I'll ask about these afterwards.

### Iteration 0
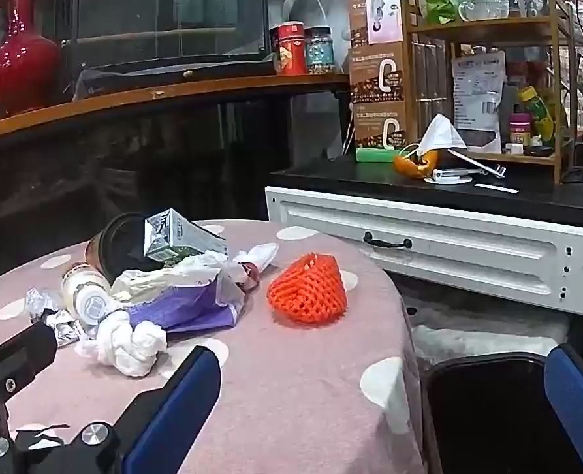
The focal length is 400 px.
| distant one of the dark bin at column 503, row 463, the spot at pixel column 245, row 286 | The dark bin at column 503, row 463 |

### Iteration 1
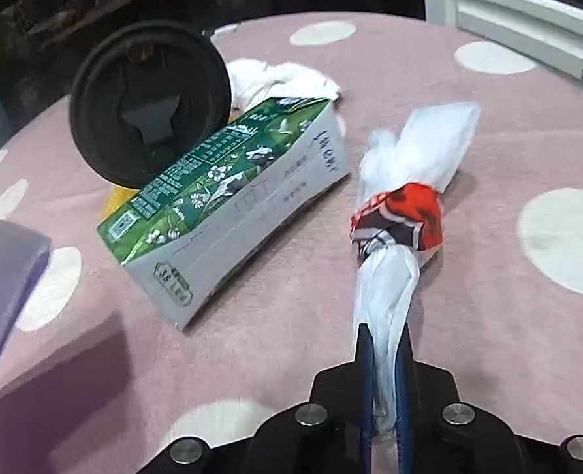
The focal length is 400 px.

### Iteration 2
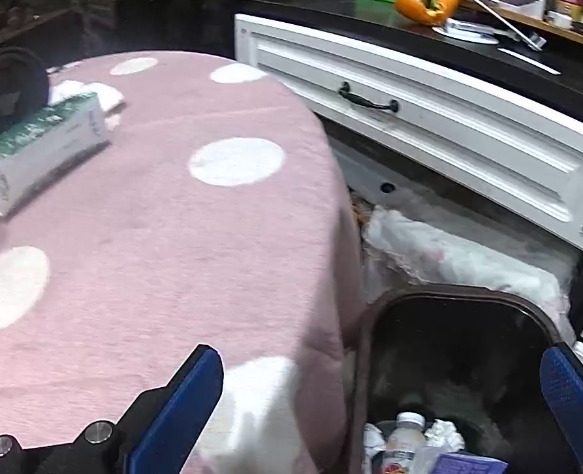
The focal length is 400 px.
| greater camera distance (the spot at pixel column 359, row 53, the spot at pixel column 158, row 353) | The spot at pixel column 359, row 53 |

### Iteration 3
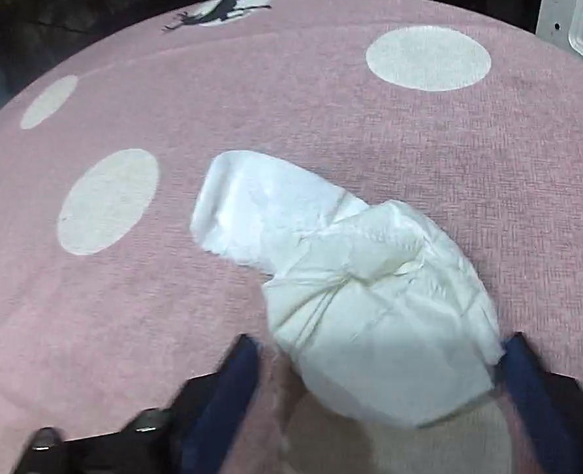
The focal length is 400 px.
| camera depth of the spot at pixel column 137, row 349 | 15.0 cm |

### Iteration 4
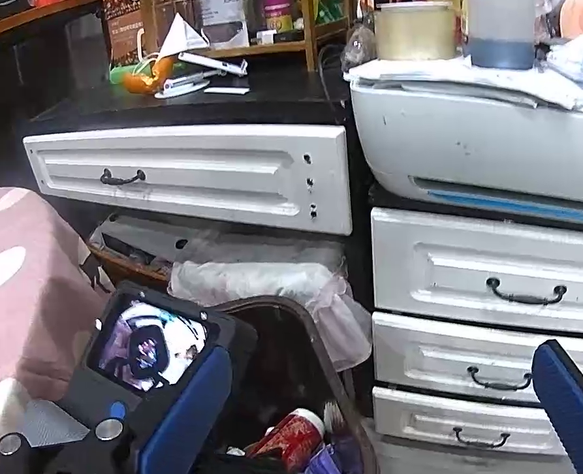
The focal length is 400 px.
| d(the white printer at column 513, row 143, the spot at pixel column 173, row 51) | 56.2 cm |
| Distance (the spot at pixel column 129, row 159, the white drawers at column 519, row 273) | 61.5 cm |
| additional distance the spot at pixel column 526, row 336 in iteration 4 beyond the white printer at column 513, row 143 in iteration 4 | 16.6 cm |
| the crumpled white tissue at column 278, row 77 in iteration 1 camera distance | 28.5 cm |
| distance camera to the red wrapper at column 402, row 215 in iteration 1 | 14.3 cm |
